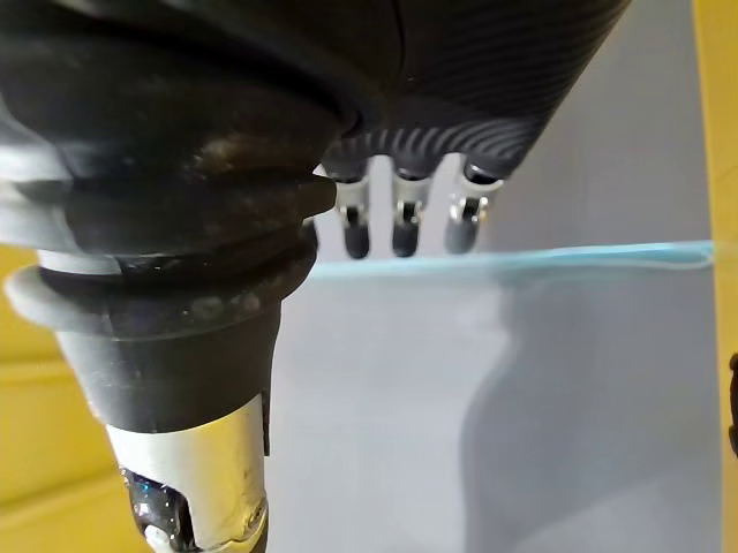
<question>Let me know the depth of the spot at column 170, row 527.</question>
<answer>Roughly 88 mm from the viewpoint.</answer>
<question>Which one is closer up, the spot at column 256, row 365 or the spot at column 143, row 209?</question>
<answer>The spot at column 143, row 209 is closest.</answer>
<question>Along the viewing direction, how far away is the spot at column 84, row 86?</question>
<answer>Close to 39 mm.</answer>
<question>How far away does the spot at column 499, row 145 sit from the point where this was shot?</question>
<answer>Looks like 98 mm.</answer>
